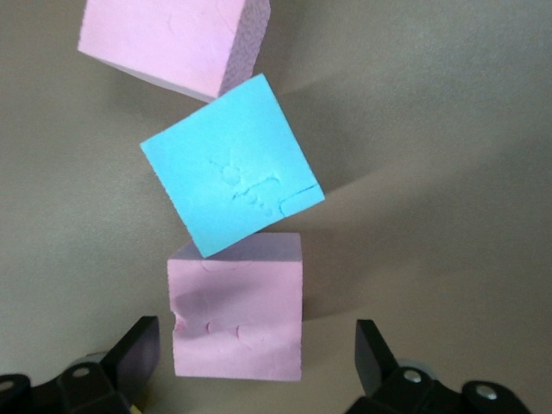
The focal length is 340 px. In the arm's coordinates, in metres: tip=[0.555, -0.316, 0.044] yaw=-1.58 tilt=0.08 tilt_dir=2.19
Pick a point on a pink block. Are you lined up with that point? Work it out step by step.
Pink block: pixel (240, 315)
Where the gripper would land: (257, 337)
Error right in the picture ≈ -0.007 m
Error up in the picture ≈ 0.015 m
Picture right, in the arm's axes = (cos(yaw), sin(yaw)) = (cos(-1.58), sin(-1.58)) = (-0.009, -1.000)
Picture up, in the arm's axes = (-sin(yaw), cos(yaw)) = (1.000, -0.009)
Move = error right × picture right + error up × picture up = -0.007 × (-0.009, -1.000) + 0.015 × (1.000, -0.009) = (0.015, 0.007) m
Goal = tip + move = (0.555, -0.316) + (0.015, 0.007) = (0.570, -0.309) m
Length of the move = √(0.015² + 0.007²) = 0.017 m
Lined up (within 0.02 m)? 0.017 < 0.02, so yes
